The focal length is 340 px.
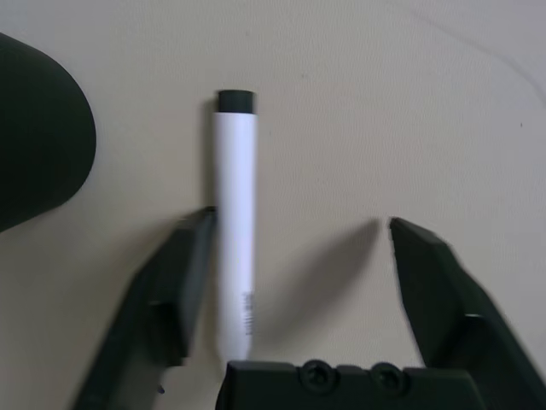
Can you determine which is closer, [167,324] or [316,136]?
[167,324]

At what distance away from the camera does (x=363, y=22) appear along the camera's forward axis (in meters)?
0.115

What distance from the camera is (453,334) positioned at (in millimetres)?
85

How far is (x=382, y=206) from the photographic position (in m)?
0.128

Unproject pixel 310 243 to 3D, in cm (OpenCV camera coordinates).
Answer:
(1.5, 1.5, 13.4)

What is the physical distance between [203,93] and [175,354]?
0.087 metres

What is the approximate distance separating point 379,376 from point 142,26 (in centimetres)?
12.7

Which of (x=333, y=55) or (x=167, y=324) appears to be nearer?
(x=167, y=324)

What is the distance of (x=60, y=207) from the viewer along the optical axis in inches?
5.02

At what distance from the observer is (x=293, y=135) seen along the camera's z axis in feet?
0.405

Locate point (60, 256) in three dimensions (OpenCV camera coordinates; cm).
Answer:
(-8.2, 1.9, 12.9)

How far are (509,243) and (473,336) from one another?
0.067 meters

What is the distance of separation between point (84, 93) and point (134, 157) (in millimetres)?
29

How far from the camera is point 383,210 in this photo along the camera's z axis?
129mm

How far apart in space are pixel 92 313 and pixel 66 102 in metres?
0.081

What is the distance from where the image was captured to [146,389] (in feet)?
0.242

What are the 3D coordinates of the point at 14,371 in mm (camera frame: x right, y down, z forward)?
(-106, 68, 137)

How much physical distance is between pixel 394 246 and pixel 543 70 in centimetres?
8.0

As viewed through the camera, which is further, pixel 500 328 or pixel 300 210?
pixel 300 210

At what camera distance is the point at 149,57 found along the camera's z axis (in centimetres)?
11.9

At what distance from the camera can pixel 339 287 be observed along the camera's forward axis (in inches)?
5.42
